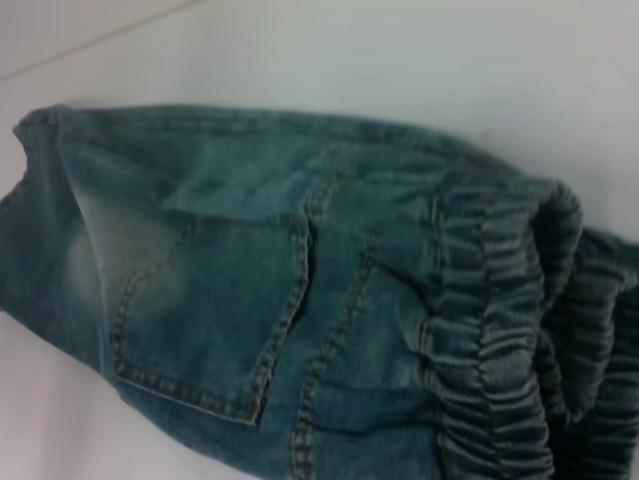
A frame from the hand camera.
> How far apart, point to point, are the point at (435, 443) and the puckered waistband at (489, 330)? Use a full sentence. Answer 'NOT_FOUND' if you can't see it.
As the crow flies, the point at (435, 443) to the puckered waistband at (489, 330) is 5.2 centimetres.
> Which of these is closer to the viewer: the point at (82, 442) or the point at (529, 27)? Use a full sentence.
Of the point at (82, 442) and the point at (529, 27), the shallower in depth is the point at (529, 27).
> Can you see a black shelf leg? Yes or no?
No.
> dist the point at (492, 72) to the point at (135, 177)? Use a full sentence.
The distance of the point at (492, 72) from the point at (135, 177) is about 25.4 centimetres.
